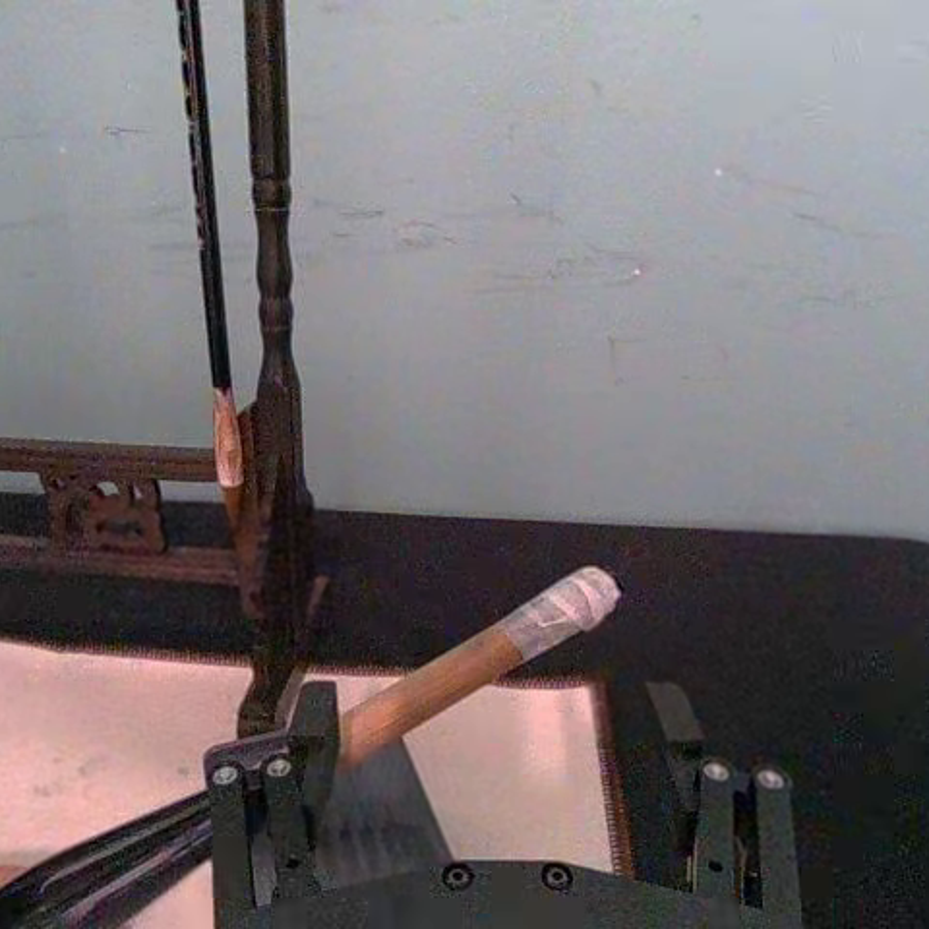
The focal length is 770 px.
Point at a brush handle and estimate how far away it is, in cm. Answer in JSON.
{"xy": [573, 604], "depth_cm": 21.2}
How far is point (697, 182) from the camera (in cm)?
39.3
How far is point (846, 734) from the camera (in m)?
0.318
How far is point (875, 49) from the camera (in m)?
0.362
